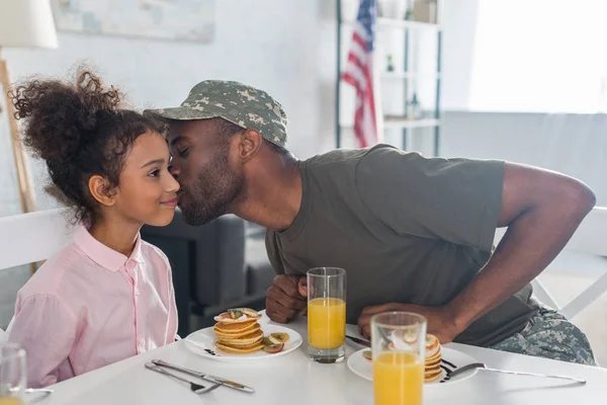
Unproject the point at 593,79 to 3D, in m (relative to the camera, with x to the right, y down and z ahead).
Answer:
(2.23, -0.95, 5.39)

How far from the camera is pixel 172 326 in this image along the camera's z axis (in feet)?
5.48

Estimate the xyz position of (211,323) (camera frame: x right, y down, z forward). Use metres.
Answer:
(-0.42, 0.56, 3.23)

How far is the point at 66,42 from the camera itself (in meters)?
3.36

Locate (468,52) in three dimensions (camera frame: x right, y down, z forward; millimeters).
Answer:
(1419, -1288, 6000)

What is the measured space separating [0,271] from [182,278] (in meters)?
0.82

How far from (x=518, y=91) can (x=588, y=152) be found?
74 cm

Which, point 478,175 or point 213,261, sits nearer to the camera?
point 478,175

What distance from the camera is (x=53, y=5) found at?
3281 mm

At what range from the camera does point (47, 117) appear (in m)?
1.52

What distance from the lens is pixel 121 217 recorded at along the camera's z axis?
61.5 inches

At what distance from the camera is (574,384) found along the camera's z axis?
3.65 ft

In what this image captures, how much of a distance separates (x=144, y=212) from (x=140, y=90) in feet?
7.83

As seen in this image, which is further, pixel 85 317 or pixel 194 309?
pixel 194 309

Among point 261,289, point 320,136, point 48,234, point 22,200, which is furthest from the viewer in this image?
point 320,136

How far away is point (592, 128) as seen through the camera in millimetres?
5406

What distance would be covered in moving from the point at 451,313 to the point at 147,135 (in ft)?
2.48

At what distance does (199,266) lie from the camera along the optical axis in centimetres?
316

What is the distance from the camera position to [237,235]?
126 inches

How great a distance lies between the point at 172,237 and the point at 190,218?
1623 millimetres

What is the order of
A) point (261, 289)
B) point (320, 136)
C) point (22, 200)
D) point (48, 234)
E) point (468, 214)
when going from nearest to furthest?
point (468, 214)
point (48, 234)
point (22, 200)
point (261, 289)
point (320, 136)

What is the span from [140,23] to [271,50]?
1.16 metres
